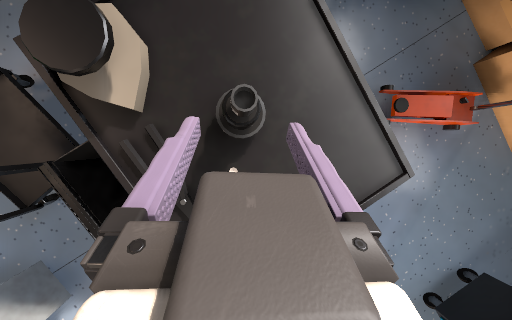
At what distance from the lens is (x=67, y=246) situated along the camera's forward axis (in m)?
1.225

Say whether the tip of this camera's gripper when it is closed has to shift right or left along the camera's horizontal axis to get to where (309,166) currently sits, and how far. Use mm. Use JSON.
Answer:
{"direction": "right", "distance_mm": 42}

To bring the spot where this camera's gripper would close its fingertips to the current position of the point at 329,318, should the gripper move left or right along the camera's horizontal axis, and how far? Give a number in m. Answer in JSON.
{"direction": "right", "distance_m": 0.020}

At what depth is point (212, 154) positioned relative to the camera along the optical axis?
31.0cm

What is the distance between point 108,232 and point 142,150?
26.7cm

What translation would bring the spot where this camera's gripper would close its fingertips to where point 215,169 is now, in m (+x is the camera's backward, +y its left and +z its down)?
(-0.146, 0.056, 0.043)

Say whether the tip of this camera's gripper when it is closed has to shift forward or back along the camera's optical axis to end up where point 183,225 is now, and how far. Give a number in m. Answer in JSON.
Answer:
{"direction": "back", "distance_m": 0.105}

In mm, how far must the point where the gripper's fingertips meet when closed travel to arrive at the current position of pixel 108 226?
119

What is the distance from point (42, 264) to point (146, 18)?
5.687 feet

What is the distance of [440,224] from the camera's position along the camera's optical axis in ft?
4.922

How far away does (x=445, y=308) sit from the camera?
1352mm

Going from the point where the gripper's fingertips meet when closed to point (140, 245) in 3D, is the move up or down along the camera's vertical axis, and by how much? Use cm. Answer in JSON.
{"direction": "down", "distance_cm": 5.1}

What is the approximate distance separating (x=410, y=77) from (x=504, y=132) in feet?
2.957

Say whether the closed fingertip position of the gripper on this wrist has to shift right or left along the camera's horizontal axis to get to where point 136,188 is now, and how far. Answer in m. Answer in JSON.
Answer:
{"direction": "left", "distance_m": 0.044}

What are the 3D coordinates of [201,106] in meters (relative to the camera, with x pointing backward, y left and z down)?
(-0.302, 0.086, -0.084)

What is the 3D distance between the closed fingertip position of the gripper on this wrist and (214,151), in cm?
15.5

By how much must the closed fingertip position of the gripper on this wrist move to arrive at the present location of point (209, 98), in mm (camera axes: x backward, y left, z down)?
(-136, 64, -70)

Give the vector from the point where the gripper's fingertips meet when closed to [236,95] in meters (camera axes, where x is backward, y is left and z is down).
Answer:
(-0.040, 0.011, -0.042)

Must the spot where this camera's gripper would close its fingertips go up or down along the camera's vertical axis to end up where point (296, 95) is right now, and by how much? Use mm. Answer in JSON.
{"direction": "up", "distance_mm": 79}

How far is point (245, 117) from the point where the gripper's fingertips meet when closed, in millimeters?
70
